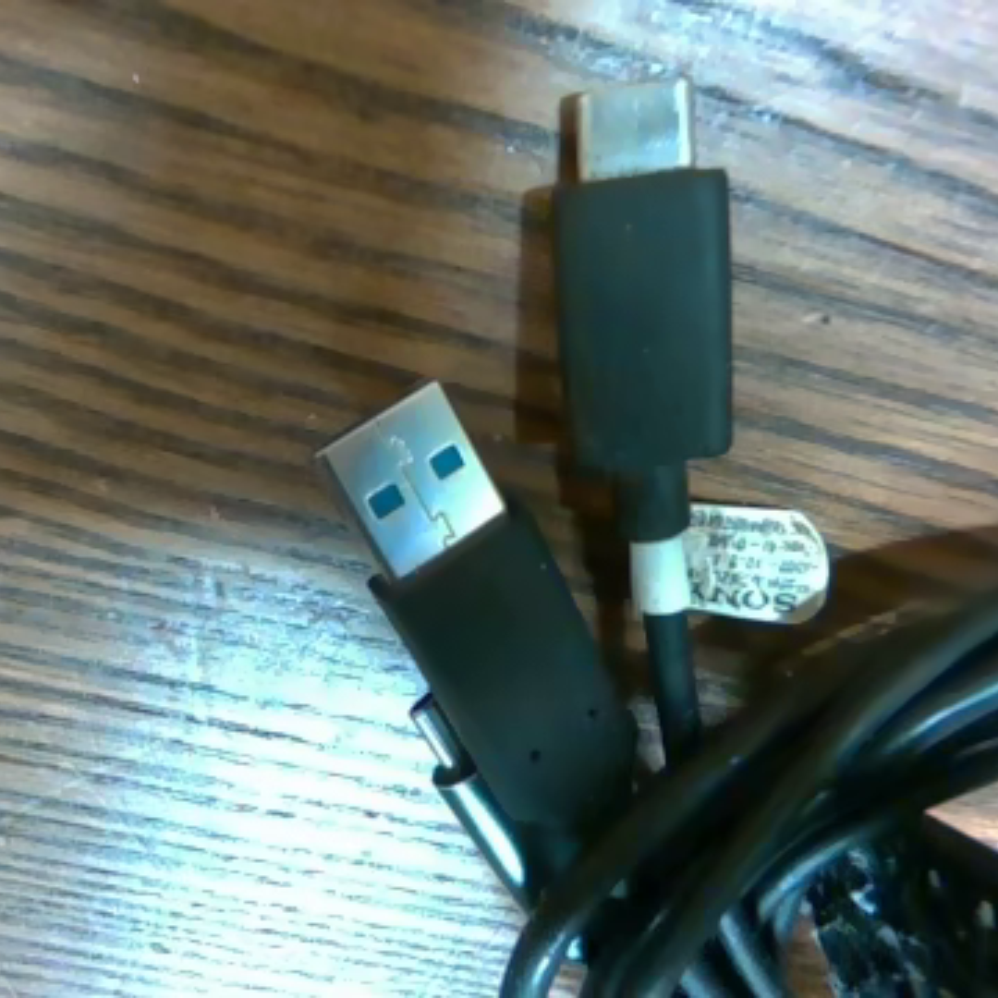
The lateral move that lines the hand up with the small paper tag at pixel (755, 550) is 1.4in to the right.
